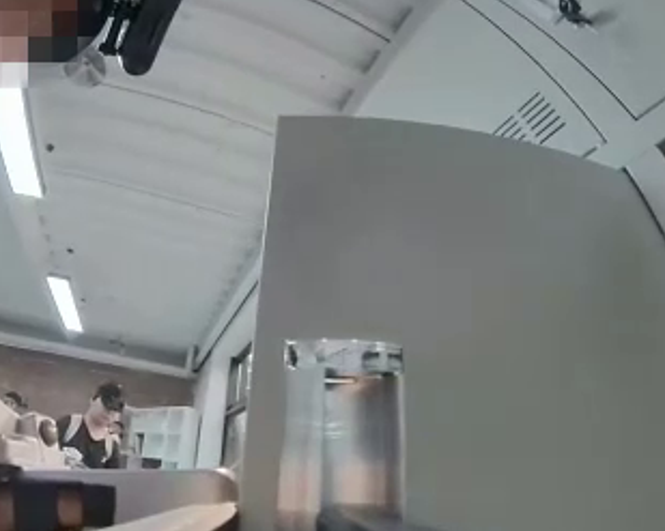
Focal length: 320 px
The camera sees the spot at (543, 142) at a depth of 1 foot.
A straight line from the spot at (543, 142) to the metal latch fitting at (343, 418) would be 1 foot long.
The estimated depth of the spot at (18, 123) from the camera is 4 feet.
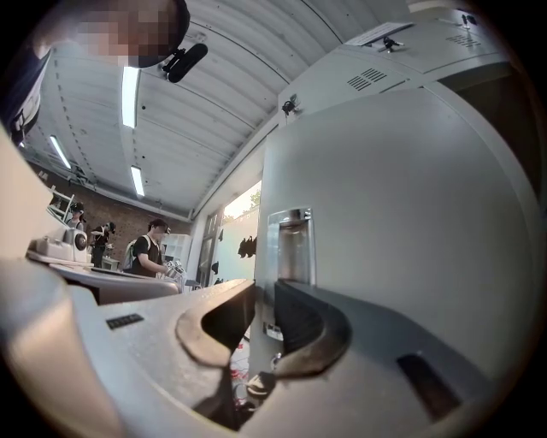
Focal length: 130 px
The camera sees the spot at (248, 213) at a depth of 6 feet.
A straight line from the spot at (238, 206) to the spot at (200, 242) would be 6 feet long.
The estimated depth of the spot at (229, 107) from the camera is 4 feet.
